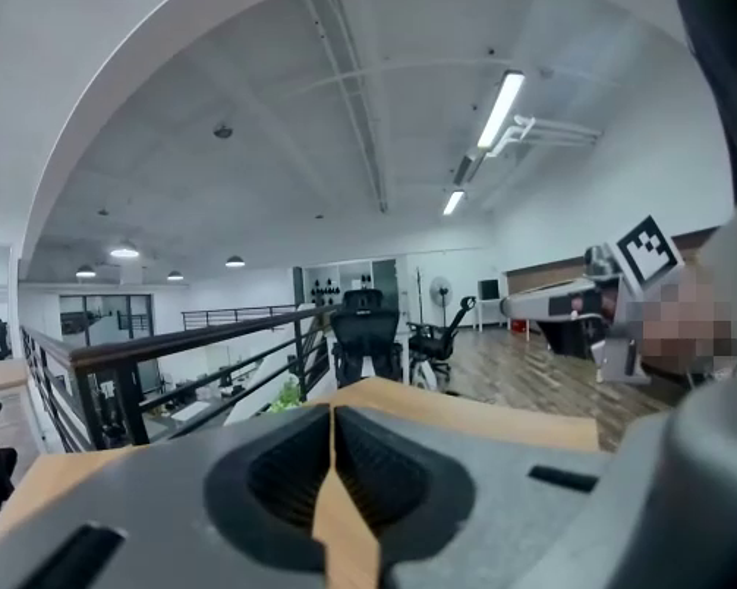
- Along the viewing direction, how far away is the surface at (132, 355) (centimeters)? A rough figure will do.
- The depth is 47cm.
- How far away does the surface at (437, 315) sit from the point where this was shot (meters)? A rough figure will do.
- That's 5.18m.
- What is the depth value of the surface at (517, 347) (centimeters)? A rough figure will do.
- It's about 356cm away.
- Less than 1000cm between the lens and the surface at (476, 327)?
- yes
